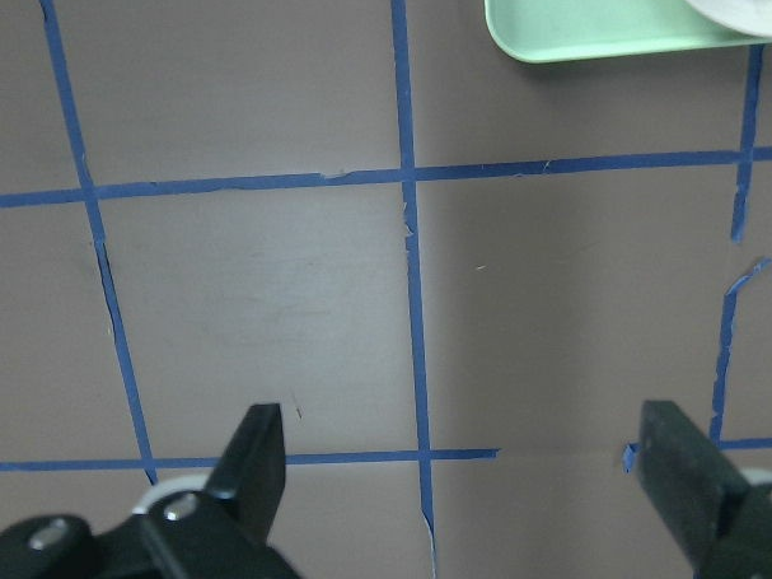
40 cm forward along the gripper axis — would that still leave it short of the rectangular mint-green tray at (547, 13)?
no
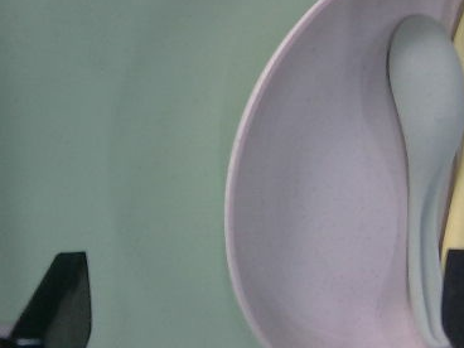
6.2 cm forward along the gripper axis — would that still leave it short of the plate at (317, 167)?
yes
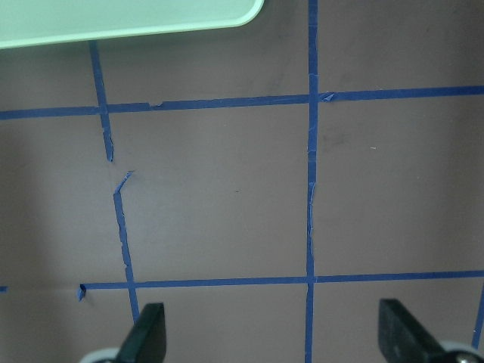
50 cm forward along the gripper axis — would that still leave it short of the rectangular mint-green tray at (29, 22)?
no
